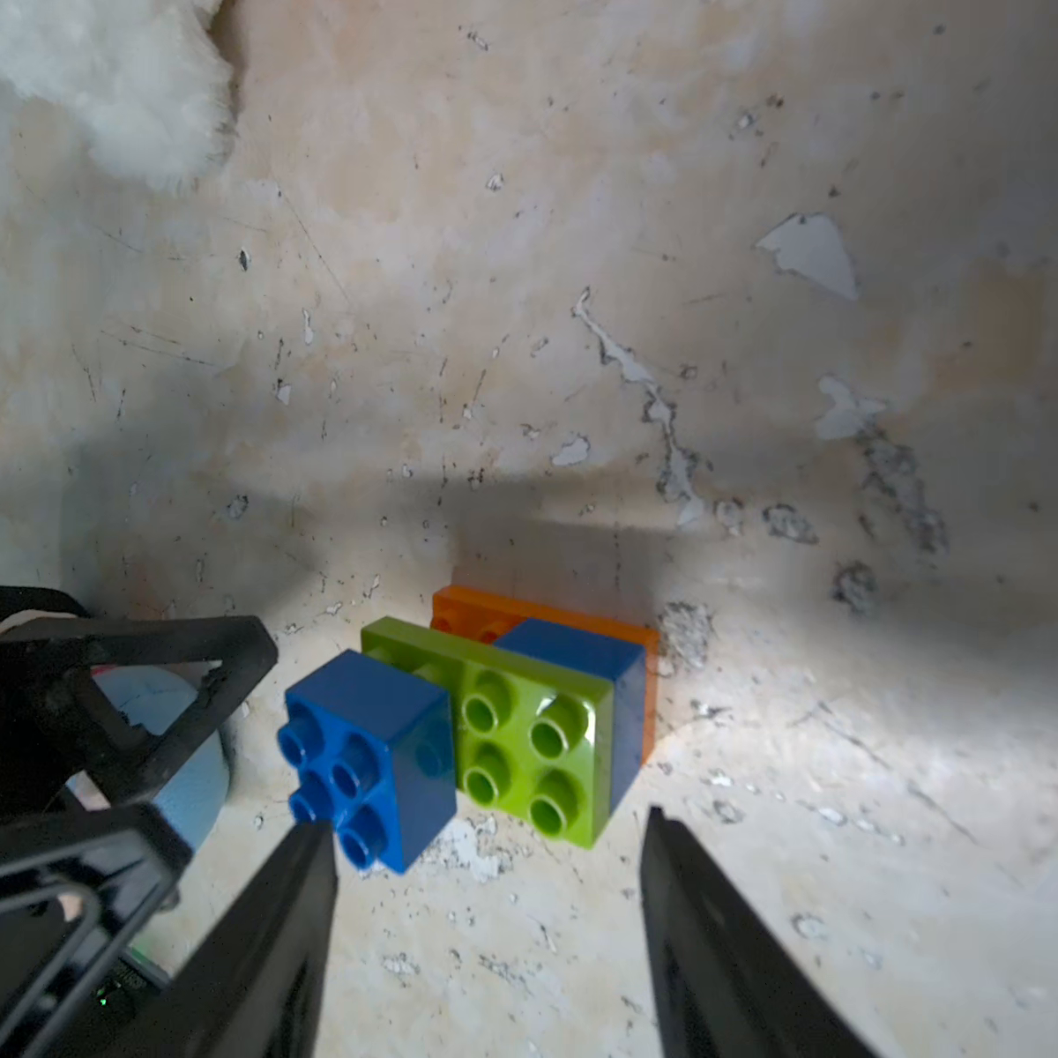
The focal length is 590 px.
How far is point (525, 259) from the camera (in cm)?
14.7
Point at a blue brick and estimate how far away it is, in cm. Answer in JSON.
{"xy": [368, 733], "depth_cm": 11.7}
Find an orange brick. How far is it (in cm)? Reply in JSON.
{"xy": [480, 614], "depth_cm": 16.2}
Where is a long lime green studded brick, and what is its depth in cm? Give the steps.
Position in the image: (533, 714)
Opposite edges: (465, 792), (506, 650)
Apparent size = √((506 - 465)² + (792 - 650)²) = 148 px
True size ≈ 3.1 cm
Depth = focal length × true size / apparent size = 590 × 3.1 / 148 = 12.4 cm
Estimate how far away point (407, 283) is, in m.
0.167
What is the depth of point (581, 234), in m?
0.138
